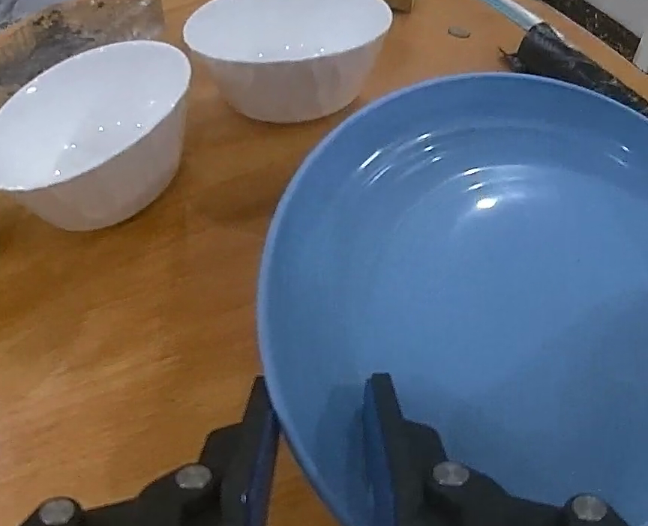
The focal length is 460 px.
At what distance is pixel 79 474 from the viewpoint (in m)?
0.155

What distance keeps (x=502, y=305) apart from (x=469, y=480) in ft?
0.336

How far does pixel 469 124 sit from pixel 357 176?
0.057 m

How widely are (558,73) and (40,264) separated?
1.159 feet

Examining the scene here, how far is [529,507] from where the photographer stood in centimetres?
7.0

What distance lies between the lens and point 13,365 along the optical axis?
182 mm

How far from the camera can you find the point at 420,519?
6.9cm

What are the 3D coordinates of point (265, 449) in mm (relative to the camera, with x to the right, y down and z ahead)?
(-12, 39, 91)

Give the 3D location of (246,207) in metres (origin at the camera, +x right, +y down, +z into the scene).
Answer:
(-0.040, -0.028, 0.233)

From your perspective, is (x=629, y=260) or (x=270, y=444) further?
(x=629, y=260)

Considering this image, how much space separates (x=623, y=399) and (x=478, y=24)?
34.7cm

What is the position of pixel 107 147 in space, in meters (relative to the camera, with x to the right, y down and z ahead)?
(-0.129, -0.069, 0.248)

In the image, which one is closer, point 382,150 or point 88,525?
point 88,525

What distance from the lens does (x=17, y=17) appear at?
77.9 centimetres

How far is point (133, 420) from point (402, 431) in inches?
4.92

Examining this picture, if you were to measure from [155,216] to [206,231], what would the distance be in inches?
1.27

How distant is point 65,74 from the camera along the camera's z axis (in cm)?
22.6

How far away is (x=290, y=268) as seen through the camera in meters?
0.139

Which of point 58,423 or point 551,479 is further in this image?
point 58,423

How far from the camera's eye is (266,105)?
23.9 centimetres

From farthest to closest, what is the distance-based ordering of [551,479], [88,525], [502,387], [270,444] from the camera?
[502,387]
[551,479]
[270,444]
[88,525]

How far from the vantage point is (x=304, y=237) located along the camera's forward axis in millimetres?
147

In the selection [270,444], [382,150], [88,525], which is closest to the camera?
[88,525]
